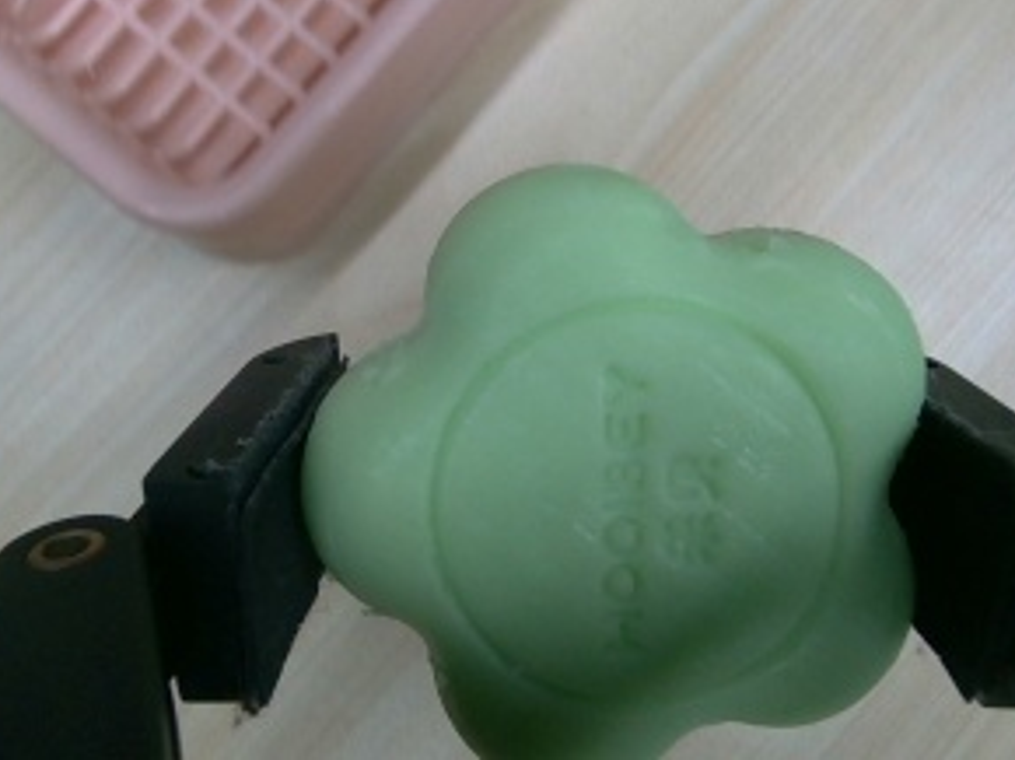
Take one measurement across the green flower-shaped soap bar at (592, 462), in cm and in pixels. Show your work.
Actual span ≈ 5.9 cm
Endpoints: (309, 462), (894, 462)
Span in the image = 894 − 309 = 585 px
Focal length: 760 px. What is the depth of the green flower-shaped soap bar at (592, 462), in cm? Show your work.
Depth = focal length × actual span ÷ span in the image = 760 × 5.9 ÷ 585 = 7.7 cm
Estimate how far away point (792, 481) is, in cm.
7.2
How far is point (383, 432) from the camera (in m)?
0.073
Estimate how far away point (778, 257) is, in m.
0.074
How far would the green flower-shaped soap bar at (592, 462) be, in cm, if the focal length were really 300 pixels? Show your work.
Depth = focal length × actual span ÷ span in the image = 300 × 5.9 ÷ 585 = 3.0 cm
